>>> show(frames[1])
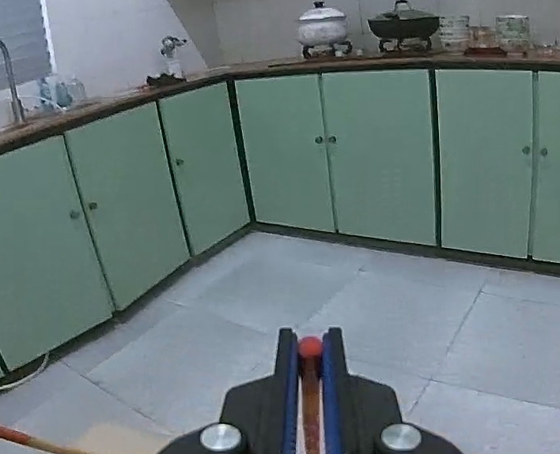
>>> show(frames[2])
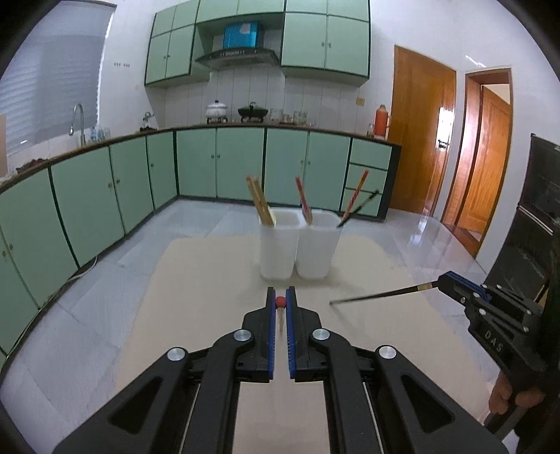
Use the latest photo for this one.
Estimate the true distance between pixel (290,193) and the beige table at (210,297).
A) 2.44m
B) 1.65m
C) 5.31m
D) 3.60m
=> B) 1.65m
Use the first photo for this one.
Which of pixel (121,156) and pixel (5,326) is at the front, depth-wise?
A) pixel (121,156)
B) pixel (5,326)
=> B) pixel (5,326)
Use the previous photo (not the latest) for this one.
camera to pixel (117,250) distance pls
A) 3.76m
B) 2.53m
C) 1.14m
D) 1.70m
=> D) 1.70m
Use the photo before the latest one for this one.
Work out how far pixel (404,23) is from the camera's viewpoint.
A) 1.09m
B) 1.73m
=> B) 1.73m
